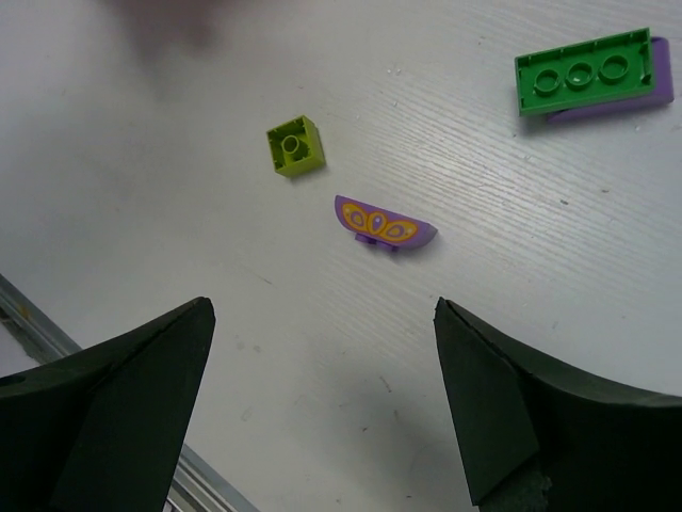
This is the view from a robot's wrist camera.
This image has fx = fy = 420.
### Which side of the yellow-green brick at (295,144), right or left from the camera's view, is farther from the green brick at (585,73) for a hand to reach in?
Left.

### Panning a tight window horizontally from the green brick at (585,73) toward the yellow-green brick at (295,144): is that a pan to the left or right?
Left.

